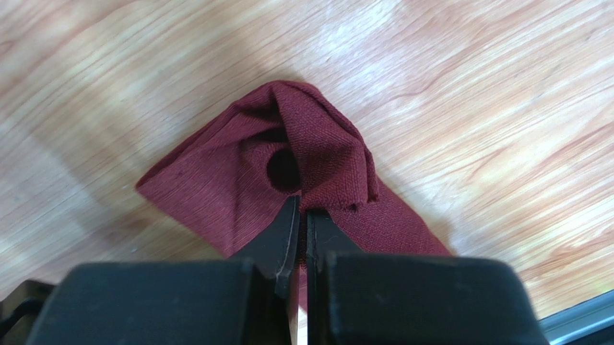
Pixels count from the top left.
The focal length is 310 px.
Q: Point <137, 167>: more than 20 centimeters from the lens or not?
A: no
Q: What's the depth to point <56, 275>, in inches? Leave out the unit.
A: 7.5
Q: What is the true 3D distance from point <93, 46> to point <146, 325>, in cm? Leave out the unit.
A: 15.1
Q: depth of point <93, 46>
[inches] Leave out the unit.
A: 5.4
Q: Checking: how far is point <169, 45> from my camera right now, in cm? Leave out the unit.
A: 14.1
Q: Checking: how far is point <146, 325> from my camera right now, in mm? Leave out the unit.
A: 31
